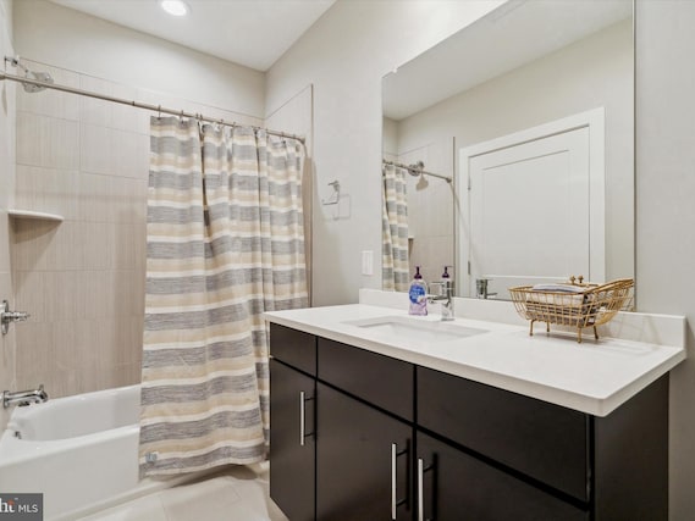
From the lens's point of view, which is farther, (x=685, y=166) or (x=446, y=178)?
(x=446, y=178)

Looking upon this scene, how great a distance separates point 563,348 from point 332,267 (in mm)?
1406

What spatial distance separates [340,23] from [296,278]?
4.91 ft

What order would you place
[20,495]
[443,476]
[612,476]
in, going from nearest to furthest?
[612,476] < [443,476] < [20,495]

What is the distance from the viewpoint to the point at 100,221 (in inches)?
88.2

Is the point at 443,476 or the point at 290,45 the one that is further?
the point at 290,45

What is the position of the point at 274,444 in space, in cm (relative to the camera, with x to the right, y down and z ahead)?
(-32, 81, 157)

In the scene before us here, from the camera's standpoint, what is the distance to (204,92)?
260cm

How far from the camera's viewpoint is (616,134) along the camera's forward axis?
1010 mm

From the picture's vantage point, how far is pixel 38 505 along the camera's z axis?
4.58 ft

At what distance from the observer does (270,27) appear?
2282 millimetres

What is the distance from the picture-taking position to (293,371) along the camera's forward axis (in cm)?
142

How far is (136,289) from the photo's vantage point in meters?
2.35

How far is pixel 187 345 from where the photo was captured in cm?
184

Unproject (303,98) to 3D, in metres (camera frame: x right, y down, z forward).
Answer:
(-0.29, -1.08, 2.38)

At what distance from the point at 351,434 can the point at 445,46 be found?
59.3 inches

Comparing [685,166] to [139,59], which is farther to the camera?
[139,59]

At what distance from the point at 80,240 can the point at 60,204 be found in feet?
0.76

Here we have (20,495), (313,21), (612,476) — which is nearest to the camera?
(612,476)

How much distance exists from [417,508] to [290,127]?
2335 millimetres

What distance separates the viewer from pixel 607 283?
1.01 metres

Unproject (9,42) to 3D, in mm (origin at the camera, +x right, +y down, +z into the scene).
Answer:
(-1734, -1120, 1847)

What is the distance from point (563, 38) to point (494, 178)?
47 centimetres
